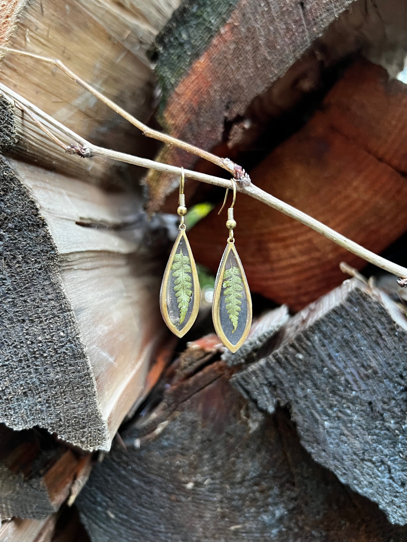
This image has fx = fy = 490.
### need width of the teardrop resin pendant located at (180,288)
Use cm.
1.2

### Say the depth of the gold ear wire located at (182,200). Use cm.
15.2

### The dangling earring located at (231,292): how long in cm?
5.7

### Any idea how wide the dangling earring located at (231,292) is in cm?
1.2

